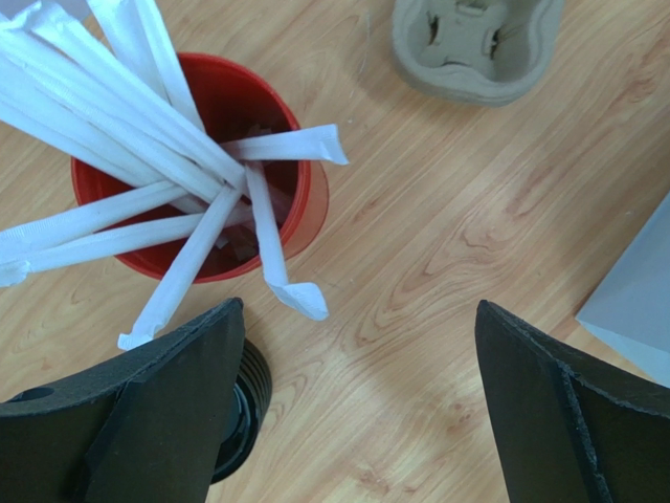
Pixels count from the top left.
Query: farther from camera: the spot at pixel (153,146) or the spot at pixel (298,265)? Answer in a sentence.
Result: The spot at pixel (298,265) is the farther one.
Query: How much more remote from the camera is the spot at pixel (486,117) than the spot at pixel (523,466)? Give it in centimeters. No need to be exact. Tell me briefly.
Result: Estimated 24 cm.
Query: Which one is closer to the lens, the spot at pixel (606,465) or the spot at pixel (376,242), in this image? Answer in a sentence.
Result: That's the spot at pixel (606,465).
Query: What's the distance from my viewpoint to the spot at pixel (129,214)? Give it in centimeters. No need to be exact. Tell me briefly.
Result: Estimated at 22 cm.
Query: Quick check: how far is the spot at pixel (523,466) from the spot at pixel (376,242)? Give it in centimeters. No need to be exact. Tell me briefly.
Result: About 26 cm.
